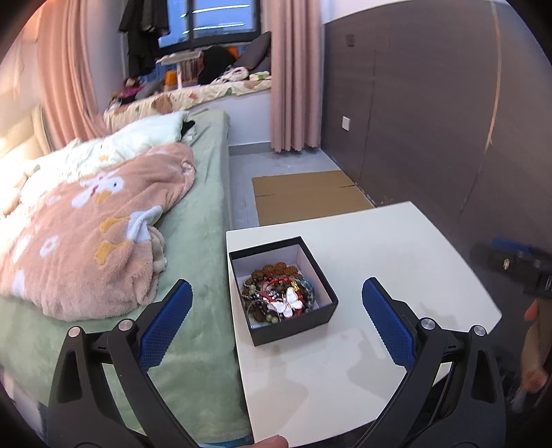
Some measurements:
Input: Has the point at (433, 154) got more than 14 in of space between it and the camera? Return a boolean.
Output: true
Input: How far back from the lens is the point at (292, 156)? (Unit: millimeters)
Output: 1746 mm
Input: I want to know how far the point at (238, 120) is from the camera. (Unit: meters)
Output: 1.613 m
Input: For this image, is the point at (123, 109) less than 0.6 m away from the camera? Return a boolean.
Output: false
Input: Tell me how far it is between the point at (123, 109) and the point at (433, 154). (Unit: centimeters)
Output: 218.6 cm
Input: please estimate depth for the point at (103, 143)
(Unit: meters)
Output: 0.725 m
